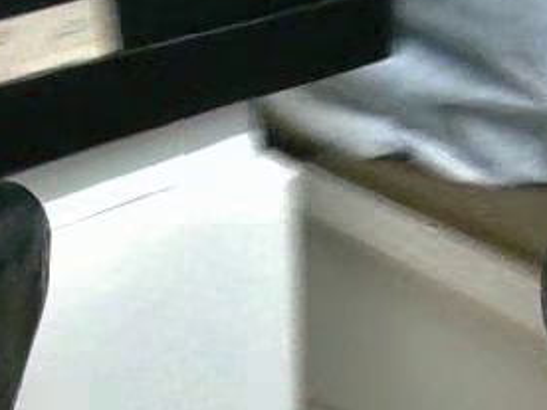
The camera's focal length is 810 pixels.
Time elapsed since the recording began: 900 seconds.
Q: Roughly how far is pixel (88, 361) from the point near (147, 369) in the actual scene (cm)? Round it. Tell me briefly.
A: Pixel (88, 361) and the point near (147, 369) are 3 cm apart.
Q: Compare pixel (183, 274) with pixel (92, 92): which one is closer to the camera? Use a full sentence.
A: Between pixel (183, 274) and pixel (92, 92), the lens is nearest to pixel (92, 92).
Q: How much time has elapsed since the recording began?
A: 900 seconds
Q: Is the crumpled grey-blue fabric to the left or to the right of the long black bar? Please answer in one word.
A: Right
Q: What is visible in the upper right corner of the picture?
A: Crumpled grey-blue fabric
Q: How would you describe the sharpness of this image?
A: The image is blurry and lacks fine detail.
